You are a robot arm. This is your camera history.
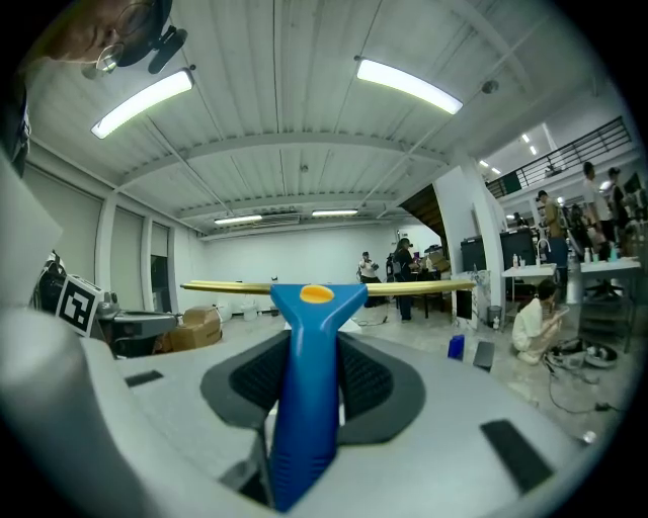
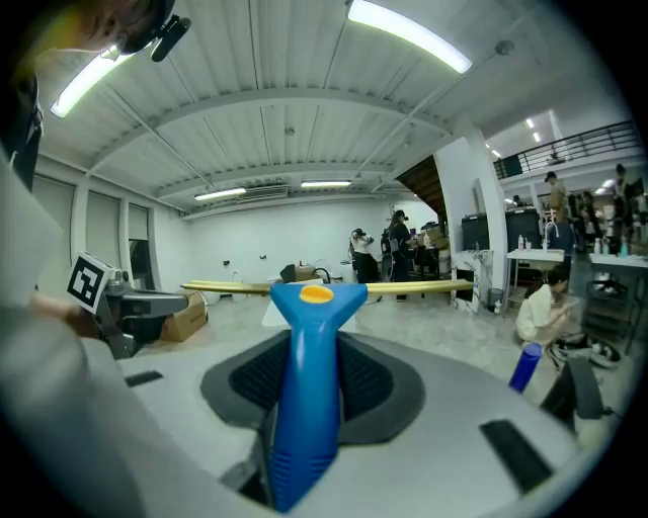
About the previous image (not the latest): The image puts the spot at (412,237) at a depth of 4.88 m.
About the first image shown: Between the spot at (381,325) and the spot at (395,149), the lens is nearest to the spot at (395,149).
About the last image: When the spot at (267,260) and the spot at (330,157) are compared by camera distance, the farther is the spot at (267,260).
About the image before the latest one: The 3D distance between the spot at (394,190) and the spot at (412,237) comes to 2.29 m.
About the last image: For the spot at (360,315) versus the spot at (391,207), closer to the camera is the spot at (360,315).
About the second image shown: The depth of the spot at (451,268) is 2.40 m.
